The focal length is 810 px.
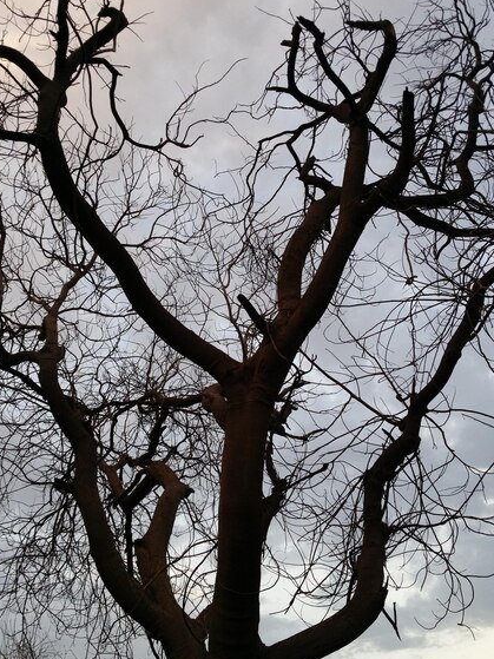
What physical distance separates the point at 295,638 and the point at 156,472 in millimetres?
1881

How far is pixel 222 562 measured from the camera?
3.88 m

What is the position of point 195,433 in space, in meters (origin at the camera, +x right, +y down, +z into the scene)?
(-0.40, 0.81, 6.25)

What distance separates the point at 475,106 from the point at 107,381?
345 cm

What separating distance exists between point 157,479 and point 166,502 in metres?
0.32

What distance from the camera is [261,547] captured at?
12.9ft

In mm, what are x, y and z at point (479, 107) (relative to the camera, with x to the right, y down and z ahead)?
(1171, -1118, 4079)

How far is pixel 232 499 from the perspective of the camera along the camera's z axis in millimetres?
3883

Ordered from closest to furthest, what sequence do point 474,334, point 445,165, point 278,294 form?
point 474,334, point 445,165, point 278,294

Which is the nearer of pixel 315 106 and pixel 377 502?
pixel 377 502

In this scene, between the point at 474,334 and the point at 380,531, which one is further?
the point at 380,531

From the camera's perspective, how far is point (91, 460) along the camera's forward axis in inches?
193

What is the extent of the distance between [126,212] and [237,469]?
2537 millimetres

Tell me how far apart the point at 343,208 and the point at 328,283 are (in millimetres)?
520

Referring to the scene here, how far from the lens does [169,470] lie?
560 centimetres

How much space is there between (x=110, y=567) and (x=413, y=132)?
281cm

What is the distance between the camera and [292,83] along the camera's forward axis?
5.00 meters

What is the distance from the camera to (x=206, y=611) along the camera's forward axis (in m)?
4.85

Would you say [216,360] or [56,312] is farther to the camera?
[56,312]

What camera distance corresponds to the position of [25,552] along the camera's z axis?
549 centimetres

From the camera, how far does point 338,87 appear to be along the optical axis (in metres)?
4.57

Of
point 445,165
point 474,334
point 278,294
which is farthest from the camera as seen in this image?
point 278,294

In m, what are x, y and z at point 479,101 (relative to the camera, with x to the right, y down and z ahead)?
(1.11, -1.09, 3.87)
